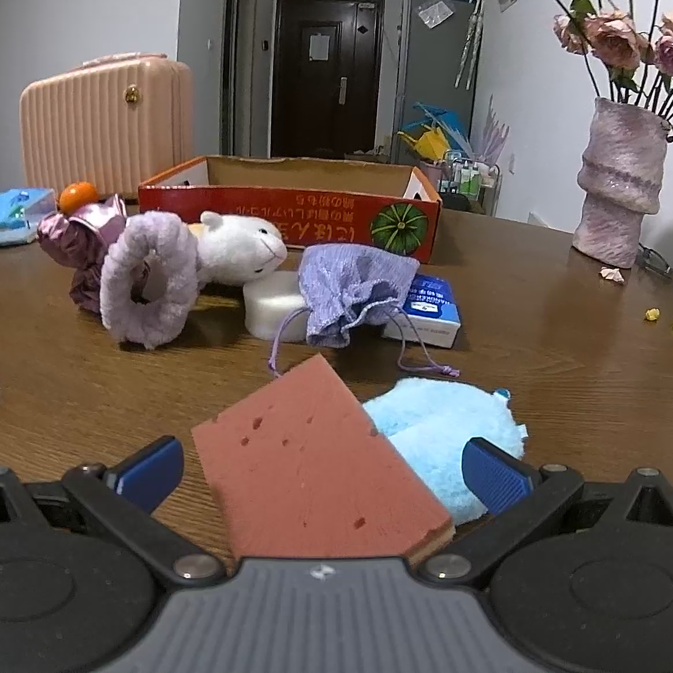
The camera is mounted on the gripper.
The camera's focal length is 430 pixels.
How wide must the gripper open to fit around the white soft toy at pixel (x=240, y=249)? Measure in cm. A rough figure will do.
about 6 centimeters
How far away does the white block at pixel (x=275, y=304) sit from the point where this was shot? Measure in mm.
about 286 millimeters
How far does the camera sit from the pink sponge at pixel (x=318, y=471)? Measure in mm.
about 148 millimeters
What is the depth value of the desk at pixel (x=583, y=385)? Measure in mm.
about 273 millimeters
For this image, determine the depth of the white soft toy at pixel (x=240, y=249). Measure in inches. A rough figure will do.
about 11 inches
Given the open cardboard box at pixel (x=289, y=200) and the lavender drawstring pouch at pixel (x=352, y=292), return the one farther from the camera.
the open cardboard box
